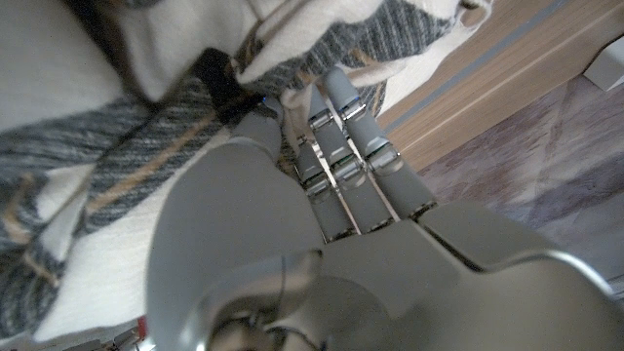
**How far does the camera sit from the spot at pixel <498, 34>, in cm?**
In this image, the depth of the spot at pixel <498, 34> is roughly 22.0 centimeters.

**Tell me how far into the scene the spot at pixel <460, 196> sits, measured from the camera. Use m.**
The distance from the camera to the spot at pixel <460, 196> is 0.440 meters.

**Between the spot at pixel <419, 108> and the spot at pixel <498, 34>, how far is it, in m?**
As the crow flies, the spot at pixel <498, 34> to the spot at pixel <419, 108> is 0.093 meters.

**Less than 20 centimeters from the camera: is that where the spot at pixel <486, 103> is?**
no

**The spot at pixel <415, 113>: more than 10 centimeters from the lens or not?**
yes

